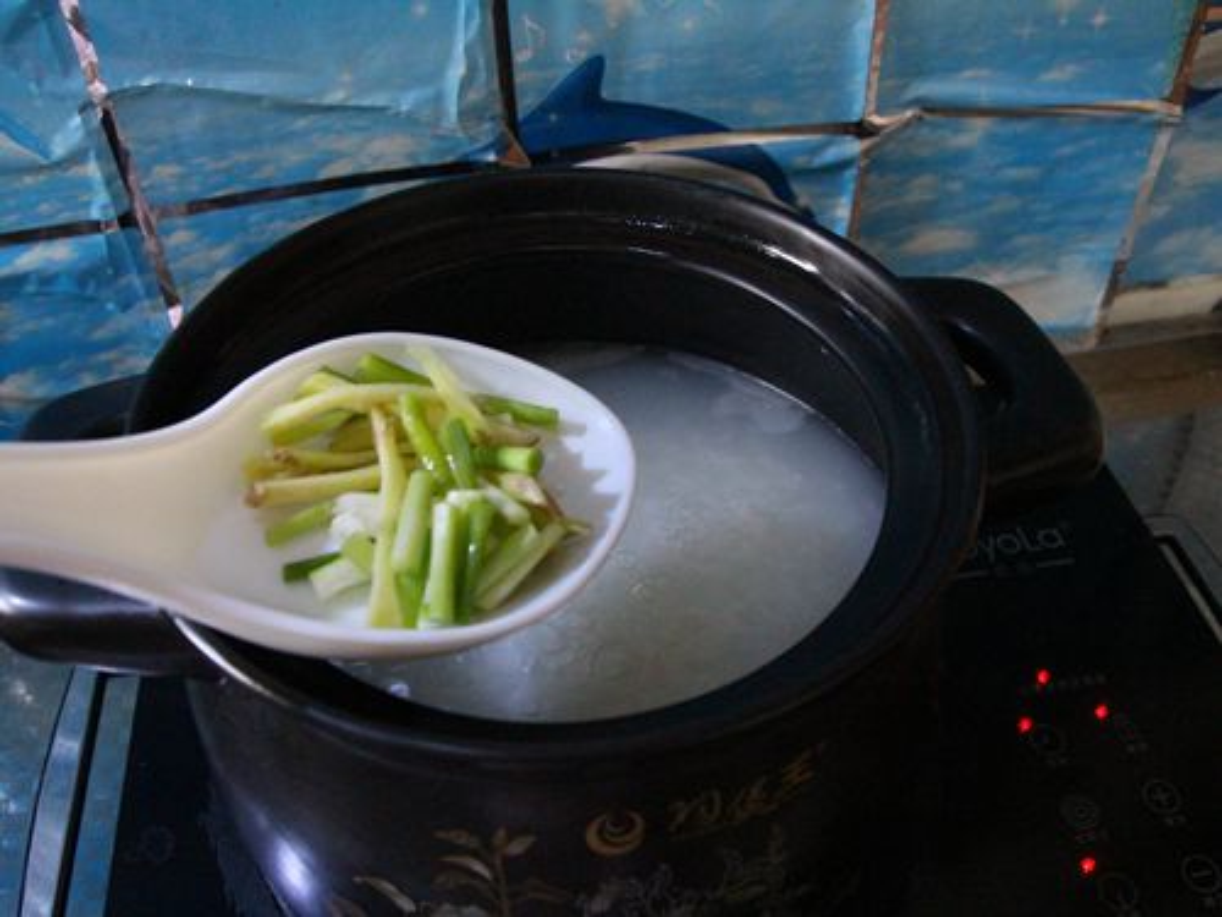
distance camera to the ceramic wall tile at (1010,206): 73.5 centimetres
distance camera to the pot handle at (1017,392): 56.1 centimetres
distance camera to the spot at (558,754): 45.0 centimetres
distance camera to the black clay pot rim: 46.9 centimetres
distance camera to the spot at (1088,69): 69.0 centimetres
